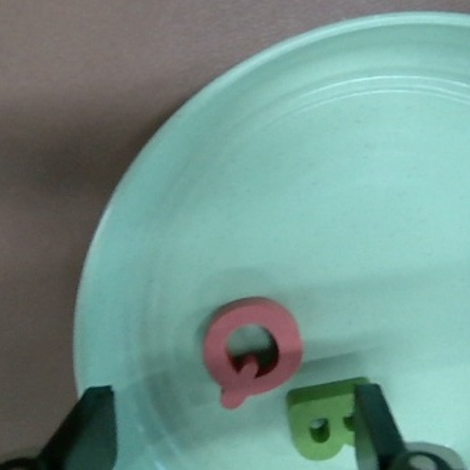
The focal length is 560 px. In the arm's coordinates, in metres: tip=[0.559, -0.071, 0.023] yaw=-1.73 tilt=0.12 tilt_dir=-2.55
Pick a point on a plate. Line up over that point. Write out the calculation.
Plate: at (469, 215)
Going straight down, the gripper lands at: (232, 376)
Gap right in the picture ≈ 0.080 m
Gap up in the picture ≈ 0.050 m
Picture right, in the arm's axes = (cos(yaw), sin(yaw)) = (cos(-1.73), sin(-1.73)) = (-0.159, -0.987)
Picture up, in the arm's axes = (-sin(yaw), cos(yaw)) = (0.987, -0.159)
Move = gap right × picture right + gap up × picture up = 0.080 × (-0.159, -0.987) + 0.050 × (0.987, -0.159) = (0.037, -0.087) m
Target = tip + move = (0.559, -0.071) + (0.037, -0.087) = (0.596, -0.158) m
Length of the move = √(0.037² + (-0.087)²) = 0.095 m
Lined up before moving (within 0.02 m)? 0.095 ≥ 0.02, so no
